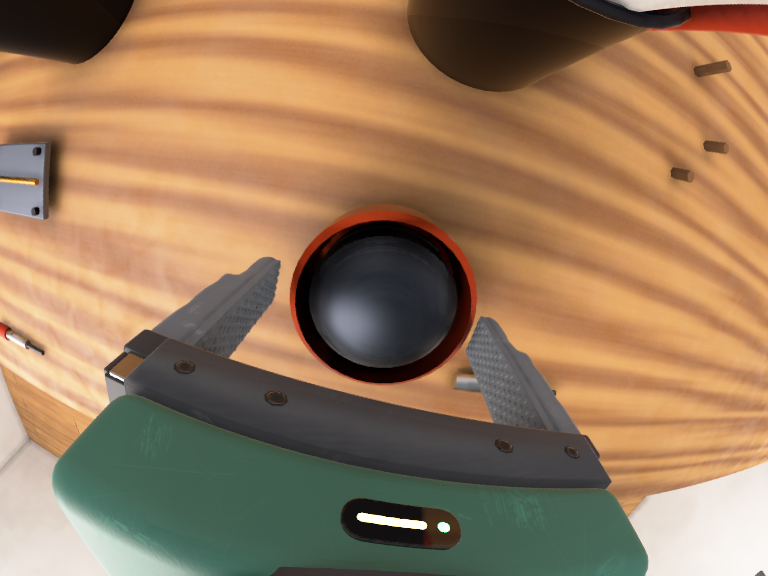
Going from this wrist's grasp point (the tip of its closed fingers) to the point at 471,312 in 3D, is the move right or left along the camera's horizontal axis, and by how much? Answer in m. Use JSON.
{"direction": "right", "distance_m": 0.050}

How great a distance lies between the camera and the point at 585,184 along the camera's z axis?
213mm

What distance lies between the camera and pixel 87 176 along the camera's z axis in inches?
8.17

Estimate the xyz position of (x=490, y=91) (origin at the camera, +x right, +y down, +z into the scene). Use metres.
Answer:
(0.069, -0.128, 0.194)

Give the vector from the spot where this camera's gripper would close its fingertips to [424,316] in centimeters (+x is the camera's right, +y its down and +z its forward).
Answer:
(2.3, 0.3, -2.0)

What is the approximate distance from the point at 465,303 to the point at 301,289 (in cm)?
9.2

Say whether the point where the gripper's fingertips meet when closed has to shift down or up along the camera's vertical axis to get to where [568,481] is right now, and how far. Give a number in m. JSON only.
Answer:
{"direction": "down", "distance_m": 0.032}

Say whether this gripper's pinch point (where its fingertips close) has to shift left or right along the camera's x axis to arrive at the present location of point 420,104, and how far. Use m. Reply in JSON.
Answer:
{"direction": "right", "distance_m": 0.027}

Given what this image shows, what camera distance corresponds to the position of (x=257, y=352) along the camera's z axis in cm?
25.8

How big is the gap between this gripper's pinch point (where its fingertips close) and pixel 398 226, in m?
0.046

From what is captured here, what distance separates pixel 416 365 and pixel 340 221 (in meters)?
0.096

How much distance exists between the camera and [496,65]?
0.143 m

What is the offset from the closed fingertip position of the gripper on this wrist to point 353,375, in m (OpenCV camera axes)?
(-0.014, 0.039, 0.010)

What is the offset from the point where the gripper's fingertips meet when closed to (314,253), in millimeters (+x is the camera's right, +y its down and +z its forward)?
(-36, -31, 8)

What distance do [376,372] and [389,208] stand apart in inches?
3.78

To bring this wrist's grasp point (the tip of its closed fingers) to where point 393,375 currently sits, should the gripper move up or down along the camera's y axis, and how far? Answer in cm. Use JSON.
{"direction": "down", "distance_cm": 4.0}

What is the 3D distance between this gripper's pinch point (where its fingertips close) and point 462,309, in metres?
0.050

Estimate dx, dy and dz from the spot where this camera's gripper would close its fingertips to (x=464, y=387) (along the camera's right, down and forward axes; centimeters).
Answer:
(6.5, 6.4, 6.6)

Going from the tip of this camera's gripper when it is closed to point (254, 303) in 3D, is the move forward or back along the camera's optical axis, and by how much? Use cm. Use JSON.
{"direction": "back", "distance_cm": 4.1}

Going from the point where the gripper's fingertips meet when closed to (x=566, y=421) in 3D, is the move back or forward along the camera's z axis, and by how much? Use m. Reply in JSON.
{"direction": "back", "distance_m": 0.082}
